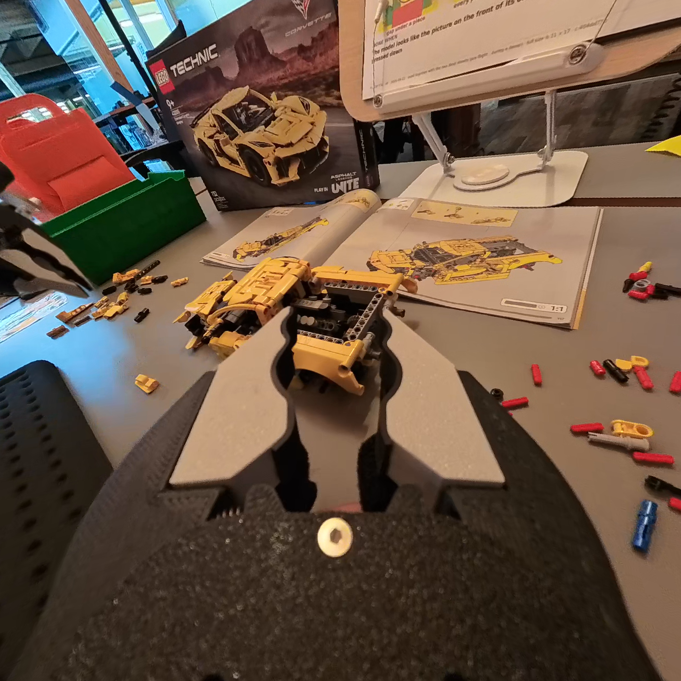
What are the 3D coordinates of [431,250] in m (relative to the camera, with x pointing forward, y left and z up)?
(0.331, -0.106, 0.104)

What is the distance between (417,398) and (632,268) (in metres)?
0.286

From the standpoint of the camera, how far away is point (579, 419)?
174 millimetres

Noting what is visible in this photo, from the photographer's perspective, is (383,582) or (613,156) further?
(613,156)

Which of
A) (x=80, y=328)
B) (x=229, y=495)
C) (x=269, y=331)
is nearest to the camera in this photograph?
(x=229, y=495)

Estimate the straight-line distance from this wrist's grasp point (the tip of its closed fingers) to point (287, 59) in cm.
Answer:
46.8

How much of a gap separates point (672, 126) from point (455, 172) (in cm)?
162.5

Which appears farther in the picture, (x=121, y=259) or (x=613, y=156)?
(x=121, y=259)

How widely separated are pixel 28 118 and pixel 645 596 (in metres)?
1.392

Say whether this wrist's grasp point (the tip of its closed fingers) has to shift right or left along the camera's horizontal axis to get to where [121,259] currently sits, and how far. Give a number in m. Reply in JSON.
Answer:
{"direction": "left", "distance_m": 0.433}

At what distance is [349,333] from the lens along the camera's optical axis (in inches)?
8.72

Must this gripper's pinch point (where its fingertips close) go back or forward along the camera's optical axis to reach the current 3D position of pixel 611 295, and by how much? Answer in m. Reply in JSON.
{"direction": "forward", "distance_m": 0.076}

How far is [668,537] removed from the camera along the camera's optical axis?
13.1 cm

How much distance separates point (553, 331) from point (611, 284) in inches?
2.88

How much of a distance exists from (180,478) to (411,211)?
409mm

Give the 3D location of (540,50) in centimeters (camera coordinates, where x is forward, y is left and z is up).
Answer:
(25.0, -17.5, 25.5)

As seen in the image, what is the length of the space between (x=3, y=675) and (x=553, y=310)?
1.304 feet

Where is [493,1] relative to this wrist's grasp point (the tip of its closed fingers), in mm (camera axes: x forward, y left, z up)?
(108, -140, 293)

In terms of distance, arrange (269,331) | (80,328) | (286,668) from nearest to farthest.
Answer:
(286,668) → (269,331) → (80,328)

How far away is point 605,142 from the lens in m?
1.839

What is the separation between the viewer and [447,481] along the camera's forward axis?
6.2 cm

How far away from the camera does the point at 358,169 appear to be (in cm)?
46.9

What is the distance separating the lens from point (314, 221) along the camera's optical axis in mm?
421

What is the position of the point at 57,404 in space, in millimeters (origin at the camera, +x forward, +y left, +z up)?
(298, 295, -66)

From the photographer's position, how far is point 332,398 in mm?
233

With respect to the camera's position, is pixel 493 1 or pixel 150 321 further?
pixel 150 321

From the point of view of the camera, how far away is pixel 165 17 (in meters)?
4.349
